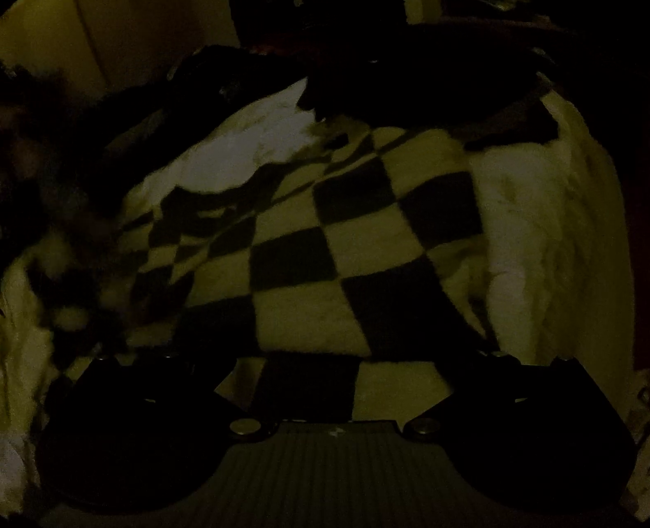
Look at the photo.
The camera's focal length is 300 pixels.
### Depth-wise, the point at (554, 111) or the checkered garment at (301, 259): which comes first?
checkered garment at (301, 259)

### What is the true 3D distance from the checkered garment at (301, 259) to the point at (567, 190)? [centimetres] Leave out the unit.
23.5

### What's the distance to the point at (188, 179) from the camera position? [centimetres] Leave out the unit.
34.7

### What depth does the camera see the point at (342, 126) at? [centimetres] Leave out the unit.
28.9

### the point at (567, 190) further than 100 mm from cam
yes

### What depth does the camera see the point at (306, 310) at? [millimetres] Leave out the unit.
153

